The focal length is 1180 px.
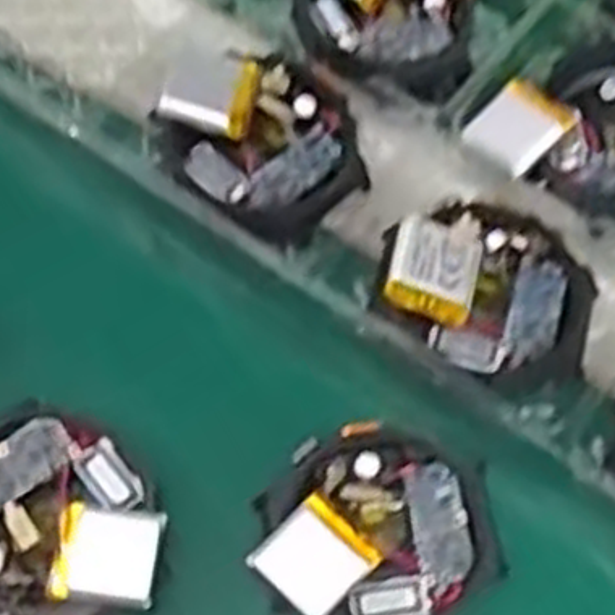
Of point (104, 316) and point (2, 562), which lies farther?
point (104, 316)

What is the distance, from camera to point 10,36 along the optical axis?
323 mm

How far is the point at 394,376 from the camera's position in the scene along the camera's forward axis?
28.6 cm

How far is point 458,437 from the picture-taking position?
28.4cm

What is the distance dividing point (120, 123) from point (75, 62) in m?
0.03

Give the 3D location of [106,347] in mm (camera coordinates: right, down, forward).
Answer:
(-51, 10, 297)

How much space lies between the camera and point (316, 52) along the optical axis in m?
0.32

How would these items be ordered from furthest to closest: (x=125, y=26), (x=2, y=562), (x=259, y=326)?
1. (x=125, y=26)
2. (x=259, y=326)
3. (x=2, y=562)

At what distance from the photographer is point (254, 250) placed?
29.8 cm

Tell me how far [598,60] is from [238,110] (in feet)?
0.34

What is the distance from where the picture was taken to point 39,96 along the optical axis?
1.033 ft

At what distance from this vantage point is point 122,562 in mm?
258

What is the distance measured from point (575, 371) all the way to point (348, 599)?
0.08m

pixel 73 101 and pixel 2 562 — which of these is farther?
pixel 73 101

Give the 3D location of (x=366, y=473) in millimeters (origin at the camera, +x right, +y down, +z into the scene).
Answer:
(14, 39, 279)

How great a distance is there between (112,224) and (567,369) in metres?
0.12

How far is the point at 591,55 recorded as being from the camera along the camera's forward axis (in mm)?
330

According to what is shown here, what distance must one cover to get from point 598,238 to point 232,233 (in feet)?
0.31

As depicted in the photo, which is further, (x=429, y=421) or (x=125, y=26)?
(x=125, y=26)

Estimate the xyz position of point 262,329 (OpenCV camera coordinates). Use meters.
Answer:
(-0.011, 0.005, 0.295)

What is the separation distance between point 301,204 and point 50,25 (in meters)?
0.09

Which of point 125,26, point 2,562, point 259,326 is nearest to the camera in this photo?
point 2,562

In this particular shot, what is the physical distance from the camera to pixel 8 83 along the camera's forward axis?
0.31 metres
